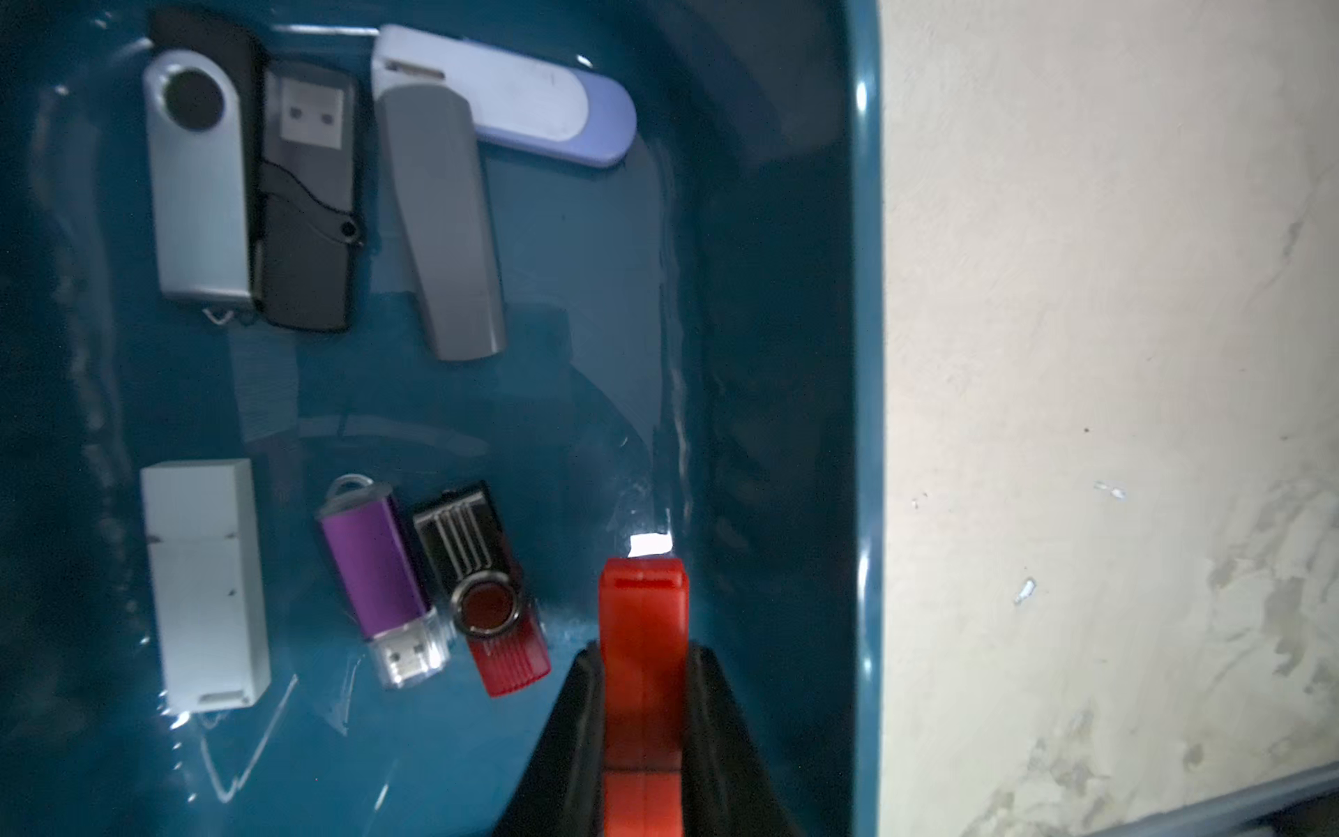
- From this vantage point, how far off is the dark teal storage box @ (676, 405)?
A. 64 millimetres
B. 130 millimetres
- B
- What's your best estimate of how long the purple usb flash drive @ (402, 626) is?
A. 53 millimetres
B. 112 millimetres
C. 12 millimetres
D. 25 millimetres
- A
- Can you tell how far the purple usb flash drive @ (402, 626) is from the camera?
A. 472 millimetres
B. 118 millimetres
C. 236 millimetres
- B
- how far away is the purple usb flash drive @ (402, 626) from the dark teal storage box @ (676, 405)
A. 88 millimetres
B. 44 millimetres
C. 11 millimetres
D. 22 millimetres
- A
